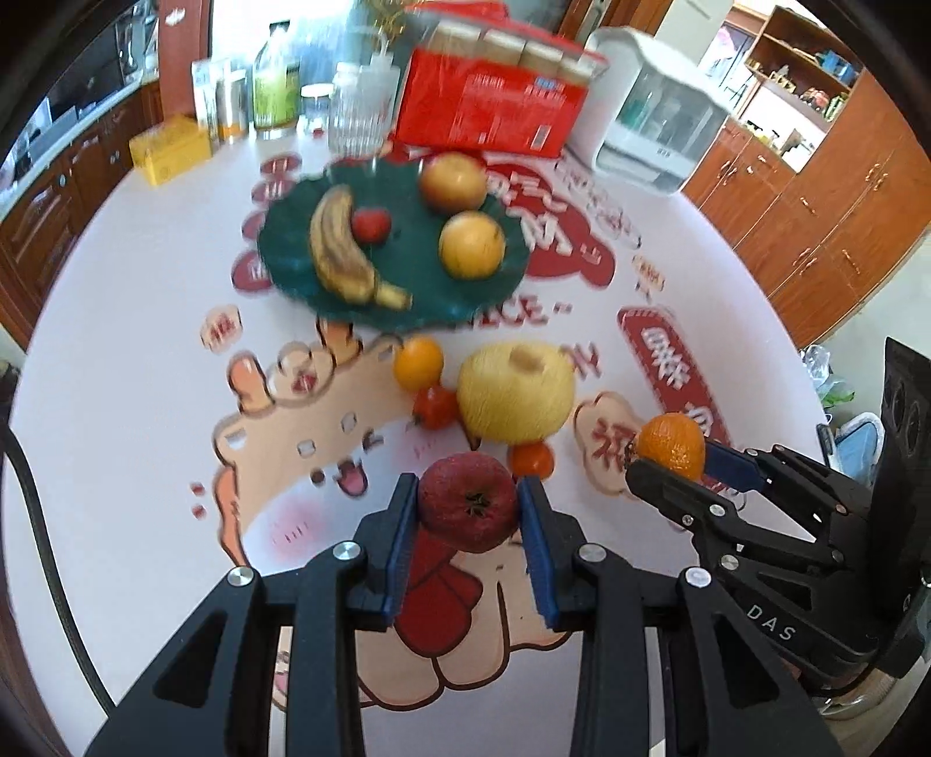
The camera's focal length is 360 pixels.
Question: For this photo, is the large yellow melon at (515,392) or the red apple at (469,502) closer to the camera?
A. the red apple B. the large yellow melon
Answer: A. the red apple

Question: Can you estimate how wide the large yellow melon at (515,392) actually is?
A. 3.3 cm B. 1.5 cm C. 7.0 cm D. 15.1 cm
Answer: C. 7.0 cm

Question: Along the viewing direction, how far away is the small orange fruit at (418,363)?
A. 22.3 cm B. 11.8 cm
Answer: A. 22.3 cm

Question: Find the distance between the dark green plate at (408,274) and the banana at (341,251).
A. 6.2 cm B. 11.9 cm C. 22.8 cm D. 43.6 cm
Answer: A. 6.2 cm

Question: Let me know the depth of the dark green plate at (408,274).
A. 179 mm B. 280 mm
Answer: B. 280 mm

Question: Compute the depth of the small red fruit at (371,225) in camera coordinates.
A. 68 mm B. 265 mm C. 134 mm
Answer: B. 265 mm

